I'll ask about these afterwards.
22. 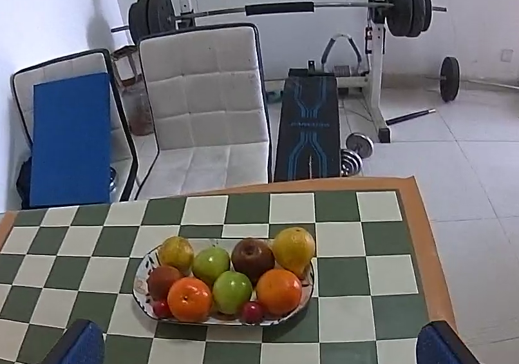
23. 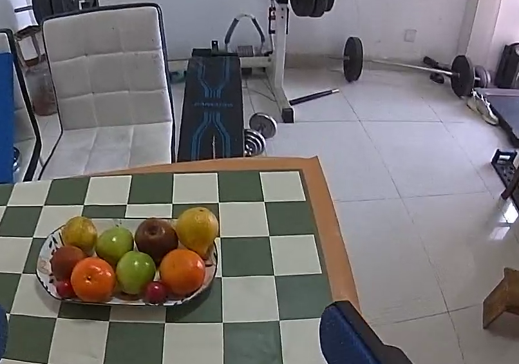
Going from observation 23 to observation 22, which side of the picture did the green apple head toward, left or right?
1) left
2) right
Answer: 2
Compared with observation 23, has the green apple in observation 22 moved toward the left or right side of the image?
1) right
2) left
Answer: 1
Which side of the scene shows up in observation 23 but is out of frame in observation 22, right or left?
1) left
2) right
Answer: 2
